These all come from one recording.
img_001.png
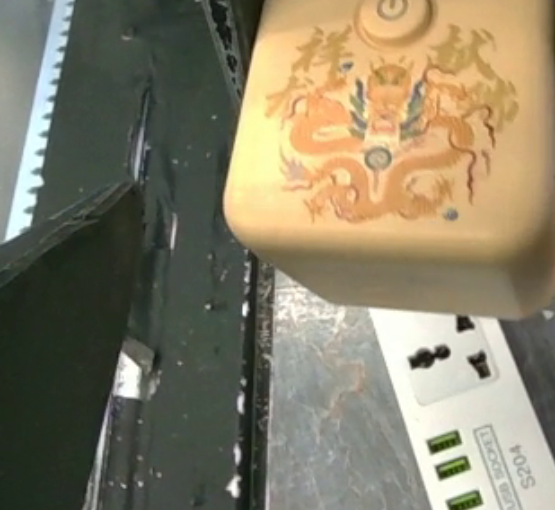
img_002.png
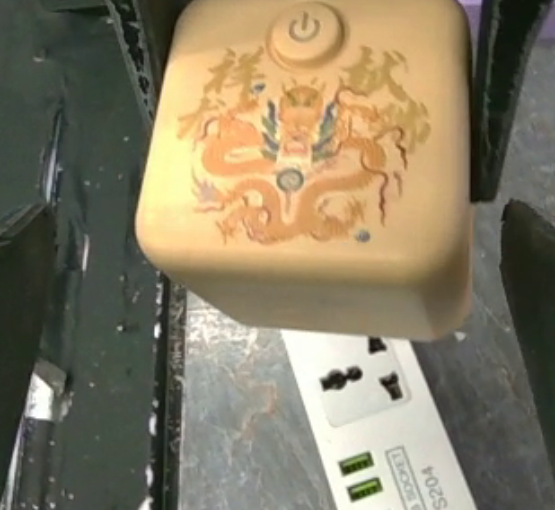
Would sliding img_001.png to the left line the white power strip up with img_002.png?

yes

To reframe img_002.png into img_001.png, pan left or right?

left

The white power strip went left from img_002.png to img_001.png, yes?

no

